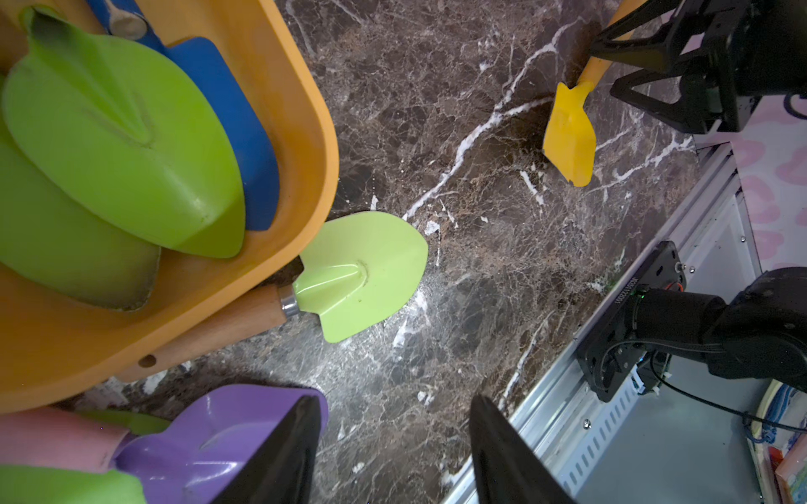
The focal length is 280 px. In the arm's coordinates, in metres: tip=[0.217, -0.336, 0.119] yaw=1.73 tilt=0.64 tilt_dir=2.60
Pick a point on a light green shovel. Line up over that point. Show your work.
Light green shovel: at (363, 275)
Going straight down, the gripper lands at: (331, 336)
Gap right in the image ≈ 0.021 m
Gap up in the image ≈ 0.036 m
Image right, in the arm's axes = (cos(yaw), sin(yaw)) = (cos(1.73), sin(1.73)) = (-0.159, 0.987)
Image up, in the arm's axes = (-sin(yaw), cos(yaw)) = (-0.987, -0.159)
Move = gap right × image right + gap up × image up = 0.021 × (-0.159, 0.987) + 0.036 × (-0.987, -0.159) = (-0.039, 0.015) m
New position = tip + move = (0.217, -0.336) + (-0.039, 0.015) = (0.178, -0.321) m
Length of the move = √((-0.039)² + 0.015²) = 0.042 m
Already lined up (within 0.02 m)? 0.042 ≥ 0.02, so no
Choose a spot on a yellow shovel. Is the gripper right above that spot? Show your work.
Yellow shovel: at (569, 135)
Going straight down, the gripper lands at: (331, 336)
Gap right in the image ≈ 0.220 m
Gap up in the image ≈ 0.151 m
Image right, in the arm's axes = (cos(yaw), sin(yaw)) = (cos(1.73), sin(1.73)) = (-0.159, 0.987)
Image up, in the arm's axes = (-sin(yaw), cos(yaw)) = (-0.987, -0.159)
Move = gap right × image right + gap up × image up = 0.220 × (-0.159, 0.987) + 0.151 × (-0.987, -0.159) = (-0.184, 0.193) m
New position = tip + move = (0.217, -0.336) + (-0.184, 0.193) = (0.033, -0.143) m
Length of the move = √((-0.184)² + 0.193²) = 0.267 m
Lined up (within 0.02 m)? 0.267 ≥ 0.02, so no
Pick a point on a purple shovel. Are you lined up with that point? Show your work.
Purple shovel: at (209, 436)
Going straight down, the gripper lands at: (331, 336)
Gap right in the image ≈ -0.065 m
Gap up in the image ≈ -0.038 m
Image right, in the arm's axes = (cos(yaw), sin(yaw)) = (cos(1.73), sin(1.73)) = (-0.159, 0.987)
Image up, in the arm's axes = (-sin(yaw), cos(yaw)) = (-0.987, -0.159)
Move = gap right × image right + gap up × image up = -0.065 × (-0.159, 0.987) + (-0.038) × (-0.987, -0.159) = (0.048, -0.058) m
New position = tip + move = (0.217, -0.336) + (0.048, -0.058) = (0.265, -0.394) m
Length of the move = √(0.048² + (-0.058)²) = 0.075 m
Lined up (within 0.02 m)? 0.075 ≥ 0.02, so no
